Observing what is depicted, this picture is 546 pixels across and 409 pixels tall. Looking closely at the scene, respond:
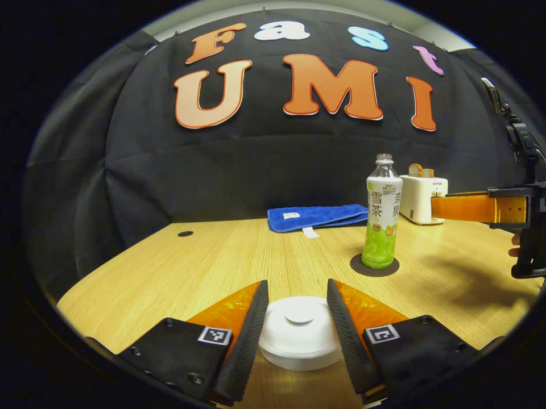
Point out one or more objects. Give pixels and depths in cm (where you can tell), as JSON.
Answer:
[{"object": "wooden table", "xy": [201, 267], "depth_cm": 35.5}, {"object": "folded blue towel", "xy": [321, 217], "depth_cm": 57.0}, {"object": "clear uncapped water bottle", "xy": [382, 212]}, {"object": "dark round coaster", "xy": [357, 267], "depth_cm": 30.1}]

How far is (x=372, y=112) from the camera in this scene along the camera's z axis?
1.611 feet

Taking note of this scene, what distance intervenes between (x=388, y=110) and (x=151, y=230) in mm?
1075

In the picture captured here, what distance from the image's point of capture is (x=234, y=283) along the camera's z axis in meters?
0.294

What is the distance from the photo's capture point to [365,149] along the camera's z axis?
0.549 meters

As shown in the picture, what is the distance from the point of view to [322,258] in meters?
0.365

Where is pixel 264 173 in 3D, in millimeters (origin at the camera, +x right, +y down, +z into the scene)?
(-32, -121, 617)

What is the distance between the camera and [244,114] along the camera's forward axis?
546mm

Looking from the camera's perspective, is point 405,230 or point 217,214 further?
point 217,214

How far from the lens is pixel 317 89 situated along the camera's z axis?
1.600ft

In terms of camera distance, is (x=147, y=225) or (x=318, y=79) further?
(x=147, y=225)

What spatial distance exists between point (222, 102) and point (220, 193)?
1.247ft

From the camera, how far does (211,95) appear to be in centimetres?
52.3

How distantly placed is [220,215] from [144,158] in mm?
417

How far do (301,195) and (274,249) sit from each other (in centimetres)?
27.6

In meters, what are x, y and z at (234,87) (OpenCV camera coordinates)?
(-0.152, -0.467, 0.511)

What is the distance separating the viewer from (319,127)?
543 millimetres
